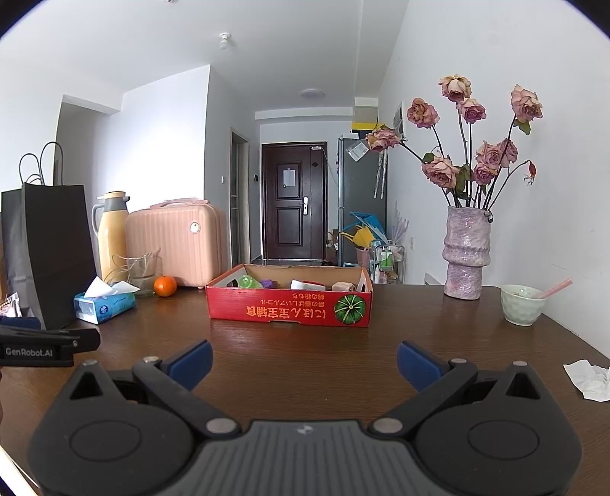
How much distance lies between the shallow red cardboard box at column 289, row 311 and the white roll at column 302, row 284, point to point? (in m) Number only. 0.068
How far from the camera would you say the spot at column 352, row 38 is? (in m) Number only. 2.032
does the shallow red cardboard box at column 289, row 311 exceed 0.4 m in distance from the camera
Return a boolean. true
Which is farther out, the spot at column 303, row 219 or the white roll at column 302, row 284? spot at column 303, row 219
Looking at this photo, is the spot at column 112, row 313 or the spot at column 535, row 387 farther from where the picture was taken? spot at column 112, row 313
